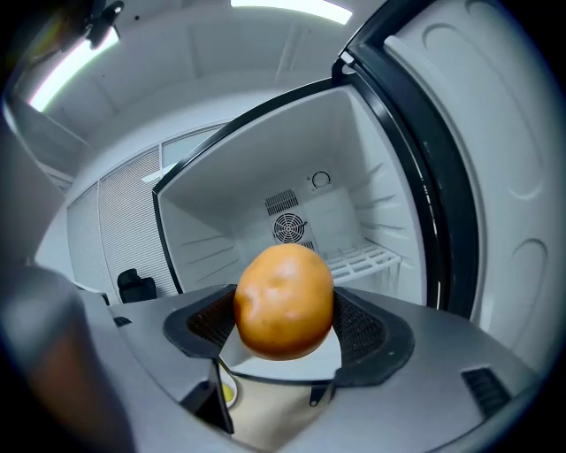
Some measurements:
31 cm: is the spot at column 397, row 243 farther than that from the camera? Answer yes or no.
no
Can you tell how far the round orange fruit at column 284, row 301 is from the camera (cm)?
approx. 6.4 cm
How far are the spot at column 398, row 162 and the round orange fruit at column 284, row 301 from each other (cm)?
approx. 16.1 cm
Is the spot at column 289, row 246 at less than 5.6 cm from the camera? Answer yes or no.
no
